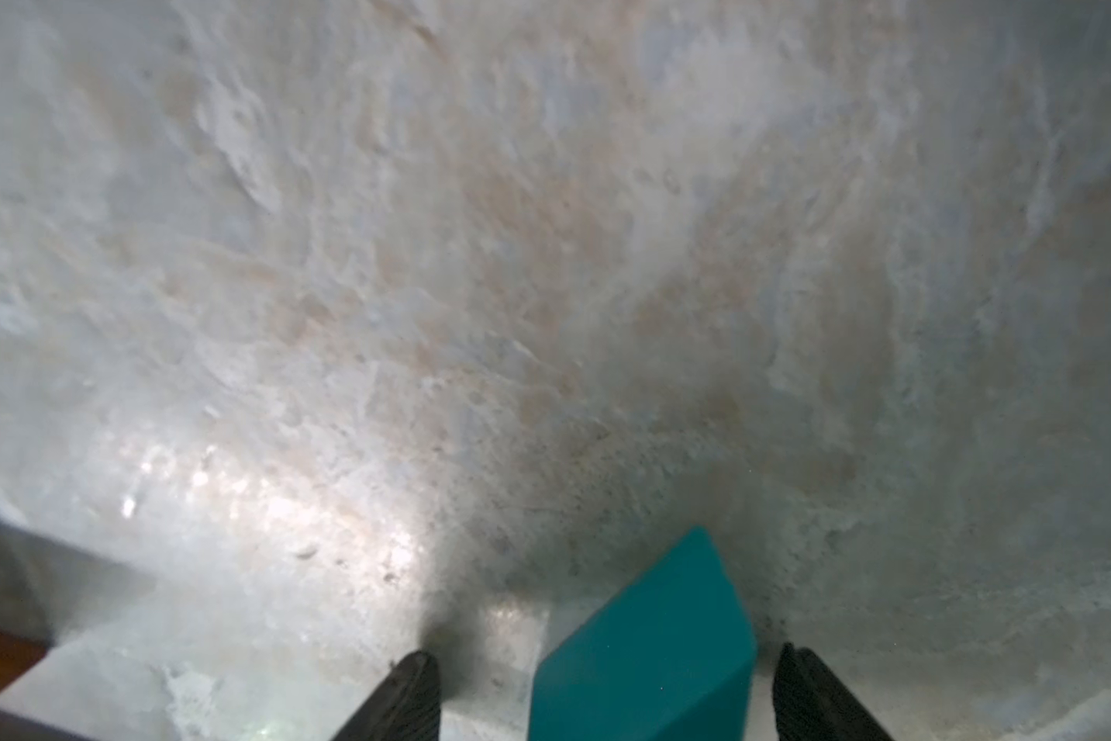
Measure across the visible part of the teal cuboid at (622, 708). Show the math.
True size ≈ 3.4 cm
Edges: (532, 695), (743, 727)
Size in pixels = √((743 − 532)² + (727 − 695)²) = 213 px
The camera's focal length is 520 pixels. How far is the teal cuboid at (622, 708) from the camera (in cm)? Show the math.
Depth = focal length × true size ÷ size in pixels = 520 × 3.4 ÷ 213 = 8.3 cm
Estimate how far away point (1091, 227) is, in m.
0.077
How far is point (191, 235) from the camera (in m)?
0.070
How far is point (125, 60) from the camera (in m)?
0.064
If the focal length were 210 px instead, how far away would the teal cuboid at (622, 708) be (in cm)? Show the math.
Depth = focal length × true size ÷ size in pixels = 210 × 3.4 ÷ 213 = 3.4 cm
